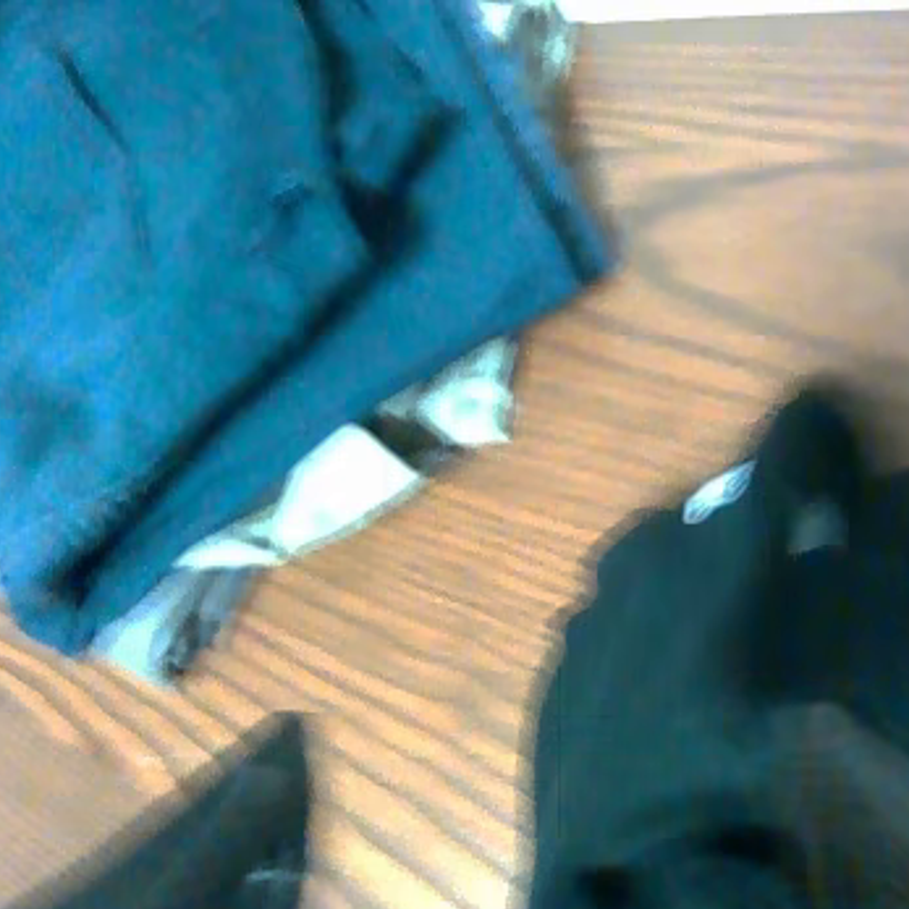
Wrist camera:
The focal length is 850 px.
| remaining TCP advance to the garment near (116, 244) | 223 millimeters |
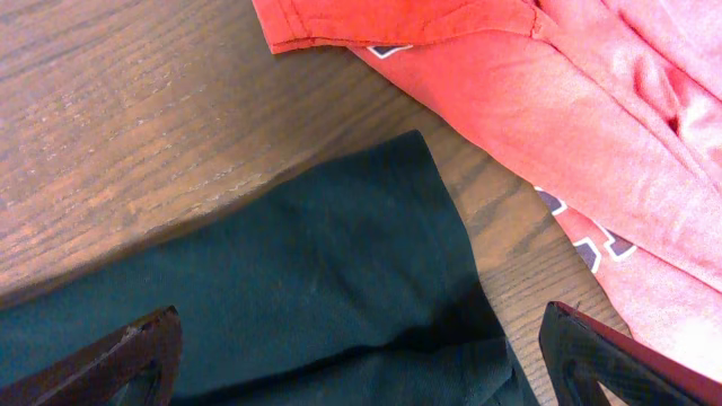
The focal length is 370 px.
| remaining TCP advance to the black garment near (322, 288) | 75 millimeters |
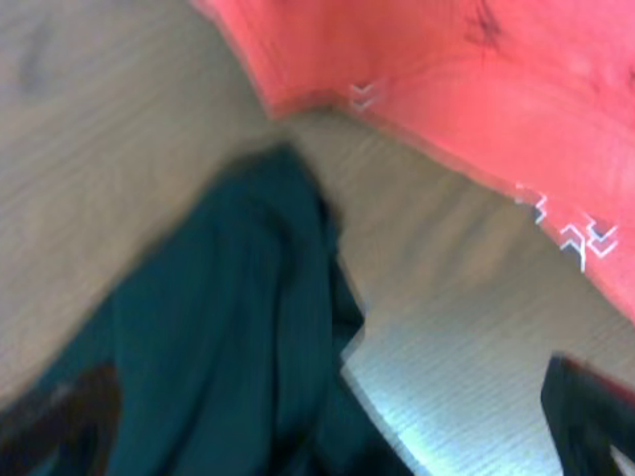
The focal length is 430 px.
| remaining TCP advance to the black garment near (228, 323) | 140 millimeters |
